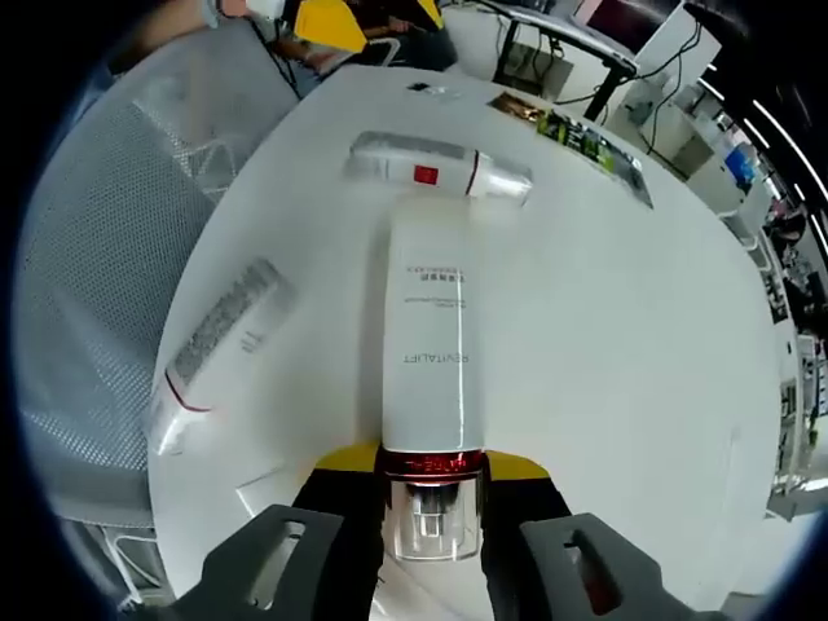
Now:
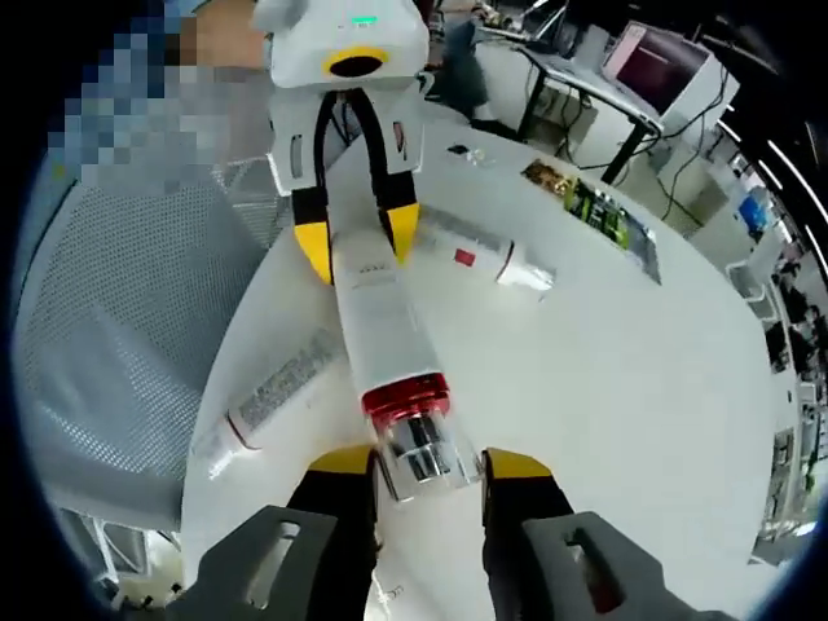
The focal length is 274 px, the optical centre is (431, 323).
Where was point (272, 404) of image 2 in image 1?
[205, 349]
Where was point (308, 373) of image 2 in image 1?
[242, 305]
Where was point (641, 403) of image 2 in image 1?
[650, 330]
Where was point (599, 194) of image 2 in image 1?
[576, 124]
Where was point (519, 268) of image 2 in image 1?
[489, 173]
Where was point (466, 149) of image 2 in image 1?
[427, 86]
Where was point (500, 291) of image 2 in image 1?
[472, 205]
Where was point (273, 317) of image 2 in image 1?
[220, 264]
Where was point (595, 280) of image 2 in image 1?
[580, 197]
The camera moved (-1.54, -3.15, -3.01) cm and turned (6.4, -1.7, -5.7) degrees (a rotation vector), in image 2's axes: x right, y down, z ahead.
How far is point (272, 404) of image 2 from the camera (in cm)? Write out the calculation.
Same point in image 1: (205, 349)
Lens distortion: too large to triangulate
Estimated depth ≈ 12.7 cm
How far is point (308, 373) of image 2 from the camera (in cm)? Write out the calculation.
Same point in image 1: (242, 305)
Lens distortion: too large to triangulate
Estimated depth ≈ 13.7 cm
